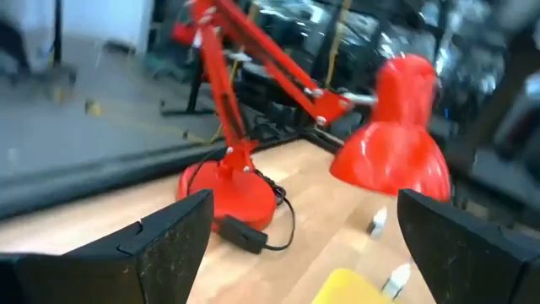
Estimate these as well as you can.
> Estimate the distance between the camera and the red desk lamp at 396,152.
The depth is 25.4 cm.
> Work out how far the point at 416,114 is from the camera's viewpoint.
The camera is 26.4 cm from the point at 416,114.
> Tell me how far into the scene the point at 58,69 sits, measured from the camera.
Estimated at 254.4 cm.
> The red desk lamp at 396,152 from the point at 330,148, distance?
approx 54.5 cm
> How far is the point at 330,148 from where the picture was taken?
Estimated at 79.6 cm.
